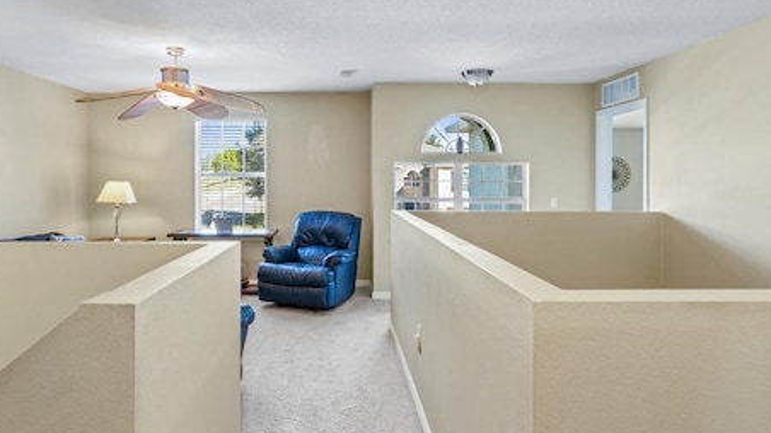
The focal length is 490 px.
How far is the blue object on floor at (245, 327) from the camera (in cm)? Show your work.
Edges: (241, 304), (242, 355)
Actual size ≈ 34.7 cm
Apparent size = √((242 − 241)² + (355 − 304)²) = 51 px
Depth = focal length × actual size / apparent size = 490 × 34.7 / 51 = 333.4 cm
